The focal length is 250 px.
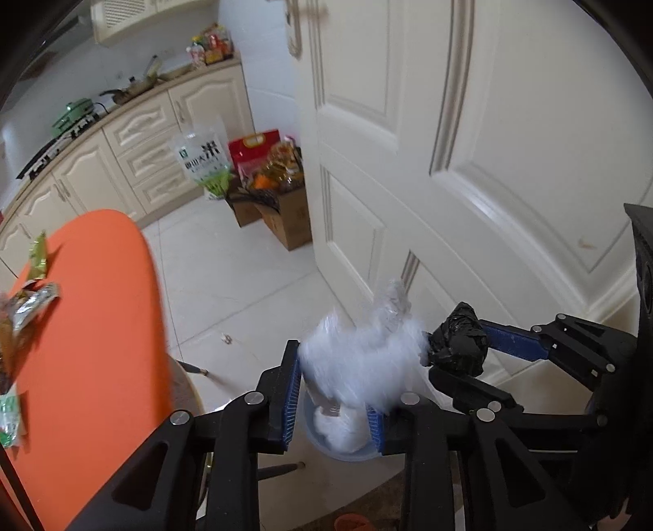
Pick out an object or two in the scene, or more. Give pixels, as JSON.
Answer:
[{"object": "black bag", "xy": [456, 343]}, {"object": "crumpled white plastic bag", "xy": [363, 351]}, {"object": "white door", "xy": [489, 163]}, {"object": "orange table", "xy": [94, 326]}, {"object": "light blue bin", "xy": [323, 446]}]

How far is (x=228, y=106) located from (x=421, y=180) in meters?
1.311

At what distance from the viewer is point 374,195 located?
0.416m

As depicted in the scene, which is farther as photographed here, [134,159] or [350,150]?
[134,159]

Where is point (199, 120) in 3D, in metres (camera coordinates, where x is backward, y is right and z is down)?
(-1.039, -0.693, -0.876)

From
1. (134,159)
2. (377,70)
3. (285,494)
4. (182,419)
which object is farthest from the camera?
(134,159)

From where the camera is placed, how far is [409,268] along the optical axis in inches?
16.05

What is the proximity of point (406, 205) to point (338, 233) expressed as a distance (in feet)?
1.133

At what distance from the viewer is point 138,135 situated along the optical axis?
89.4cm

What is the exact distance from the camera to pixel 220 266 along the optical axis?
1159 mm

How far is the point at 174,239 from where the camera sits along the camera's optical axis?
1.266 meters

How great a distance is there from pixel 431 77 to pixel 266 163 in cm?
99.5

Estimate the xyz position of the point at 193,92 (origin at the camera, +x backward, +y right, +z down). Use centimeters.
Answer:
(-90.0, -69.2, -97.7)

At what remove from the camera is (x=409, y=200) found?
13.14 inches

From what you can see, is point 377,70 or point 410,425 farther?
point 377,70

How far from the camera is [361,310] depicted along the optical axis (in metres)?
0.792

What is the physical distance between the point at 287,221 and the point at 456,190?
0.854 metres

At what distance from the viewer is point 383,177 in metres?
0.370
